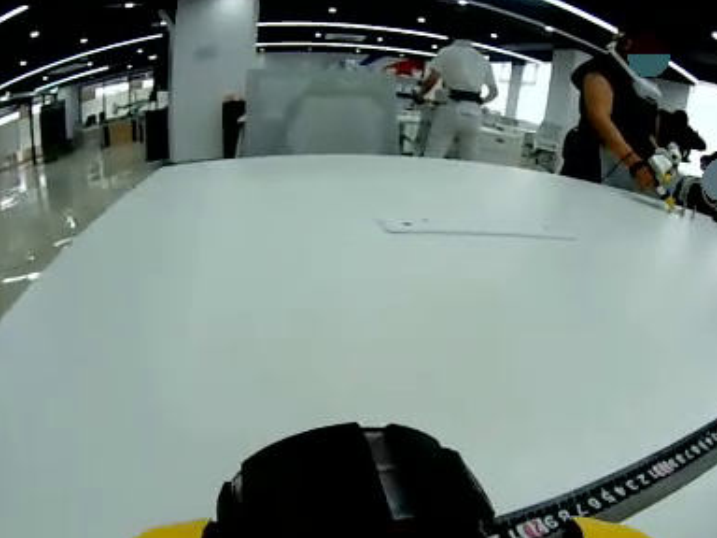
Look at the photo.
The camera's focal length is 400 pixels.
Estimate how far from the lens the point at (430, 288) is.
1. 37 cm
2. 88 cm
3. 57 cm
4. 137 cm
Answer: 1. 37 cm
Estimate how far from the lens the point at (458, 49) is.
1. 79 cm
2. 162 cm
3. 233 cm
4. 113 cm
Answer: 3. 233 cm
Estimate how far from the lens the point at (706, 380) is.
1. 25 cm
2. 15 cm
Answer: 1. 25 cm
Estimate how far from the lens the point at (266, 413) is.
1. 22 cm
2. 45 cm
Answer: 1. 22 cm
Estimate how far from the lens the point at (548, 185) is.
1. 55 cm
2. 19 cm
3. 96 cm
4. 32 cm
Answer: 3. 96 cm
